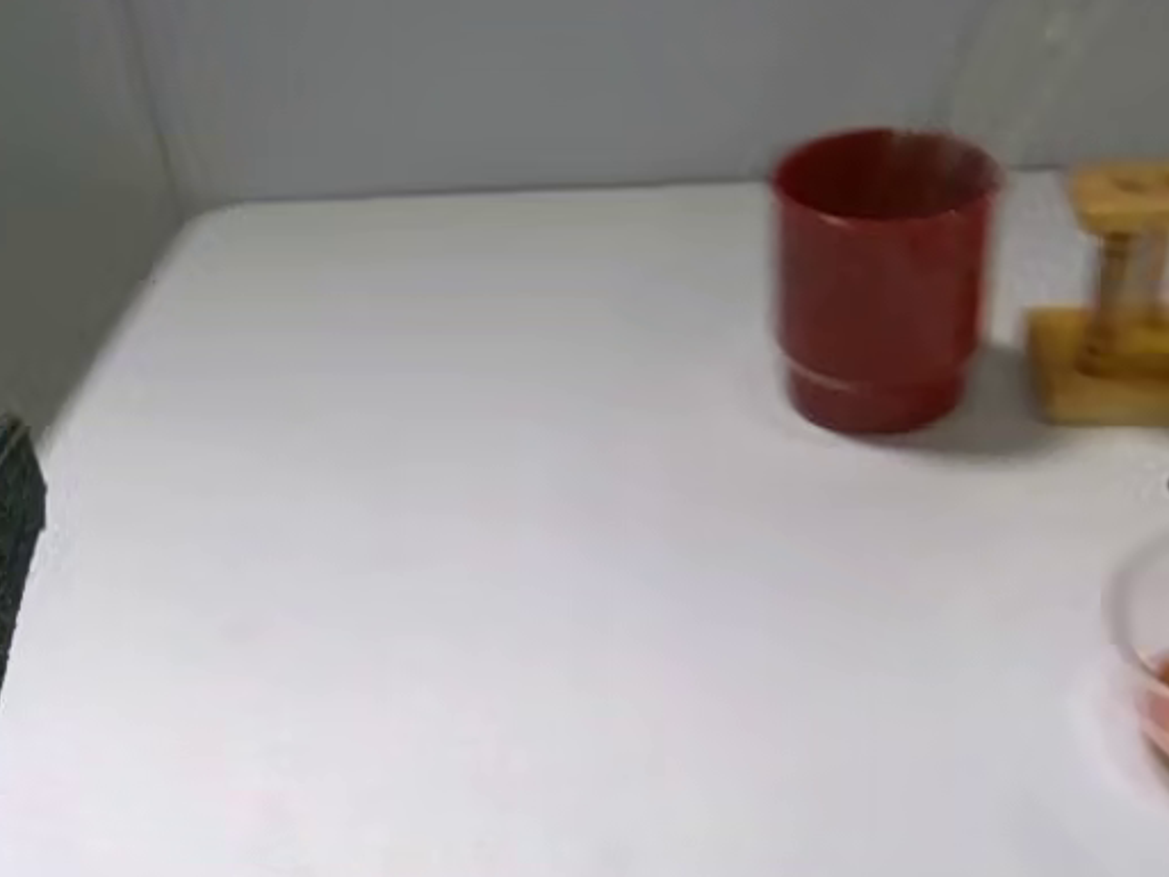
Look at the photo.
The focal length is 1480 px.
Query: Suppose the picture is shown in a mirror. Does the dark red cup then appear on the left?
Result: yes
Query: Would the right arm have the shorter reach to the dark red cup, if arms stood at the photo's left and right edges?
Result: yes
